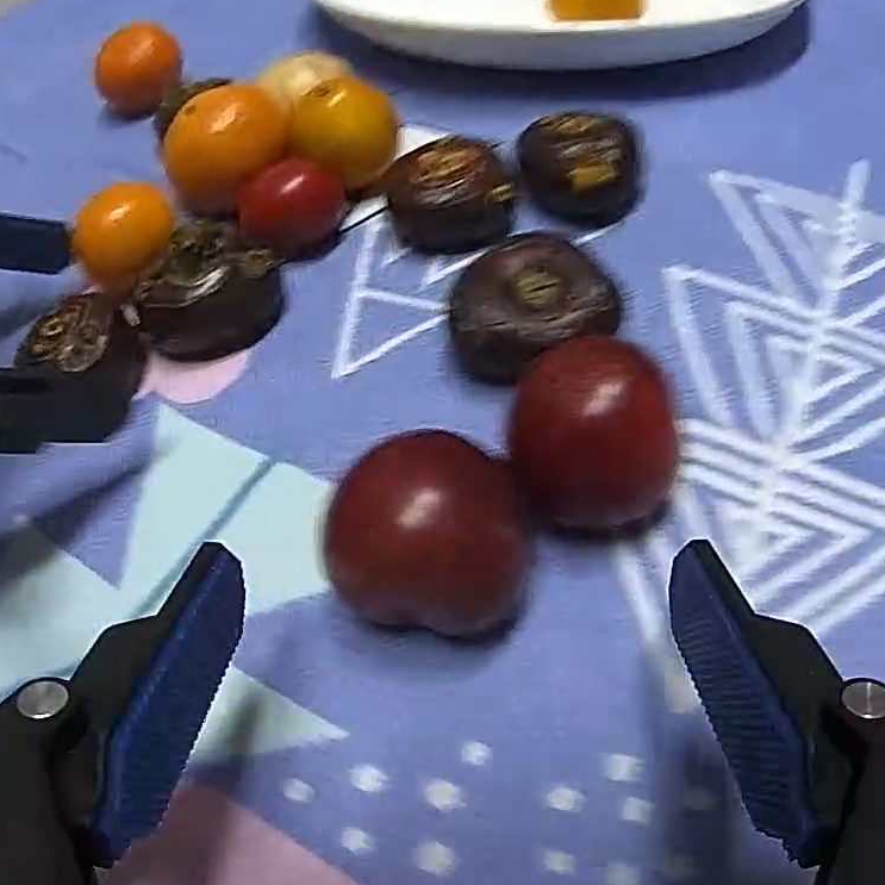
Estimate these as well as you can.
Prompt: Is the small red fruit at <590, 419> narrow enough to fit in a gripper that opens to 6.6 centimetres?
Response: Yes.

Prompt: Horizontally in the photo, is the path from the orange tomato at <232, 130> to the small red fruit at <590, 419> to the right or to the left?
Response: Right.

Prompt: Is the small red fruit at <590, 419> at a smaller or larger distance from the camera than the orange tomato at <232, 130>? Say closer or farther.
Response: Closer.

